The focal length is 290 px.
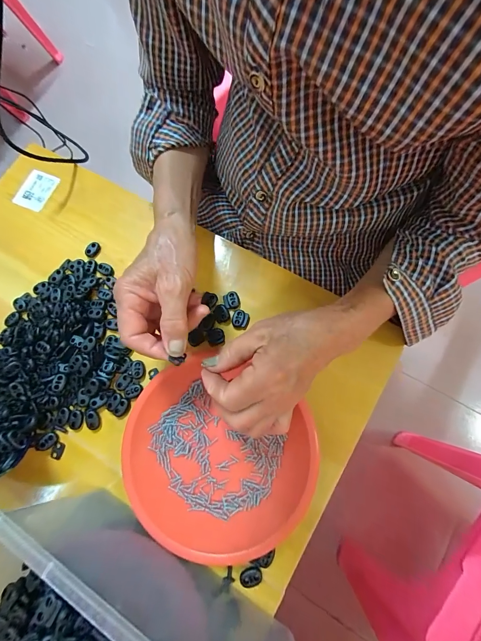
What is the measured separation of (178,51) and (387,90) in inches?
9.14

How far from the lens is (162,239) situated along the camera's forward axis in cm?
25.8

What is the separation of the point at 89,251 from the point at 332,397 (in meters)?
0.356

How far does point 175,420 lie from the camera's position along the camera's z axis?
1.062ft

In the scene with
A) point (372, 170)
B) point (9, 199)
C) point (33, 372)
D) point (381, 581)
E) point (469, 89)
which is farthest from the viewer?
point (381, 581)

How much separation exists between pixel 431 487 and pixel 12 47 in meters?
2.065

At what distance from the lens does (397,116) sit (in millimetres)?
174

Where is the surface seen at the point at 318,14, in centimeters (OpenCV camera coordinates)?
(4.1, -16.1, 15.3)

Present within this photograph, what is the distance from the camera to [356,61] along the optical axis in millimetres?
162

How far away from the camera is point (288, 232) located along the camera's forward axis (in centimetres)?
31.9

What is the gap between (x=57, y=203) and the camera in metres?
0.414

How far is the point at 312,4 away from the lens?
0.151m

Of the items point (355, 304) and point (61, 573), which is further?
point (355, 304)

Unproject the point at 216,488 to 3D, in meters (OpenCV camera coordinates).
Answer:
(-0.026, 0.176, 0.304)

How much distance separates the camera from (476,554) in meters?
0.406

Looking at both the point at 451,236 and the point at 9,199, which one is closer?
the point at 451,236

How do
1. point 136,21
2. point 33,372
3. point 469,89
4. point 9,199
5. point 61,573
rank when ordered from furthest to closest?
point 9,199
point 33,372
point 136,21
point 61,573
point 469,89

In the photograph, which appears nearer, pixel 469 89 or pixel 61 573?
pixel 469 89

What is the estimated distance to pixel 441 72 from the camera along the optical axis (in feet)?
0.479

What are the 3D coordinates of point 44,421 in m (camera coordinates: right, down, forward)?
(-0.224, 0.116, 0.333)

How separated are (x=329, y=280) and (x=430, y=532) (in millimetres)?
699

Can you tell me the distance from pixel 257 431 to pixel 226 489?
0.319 ft
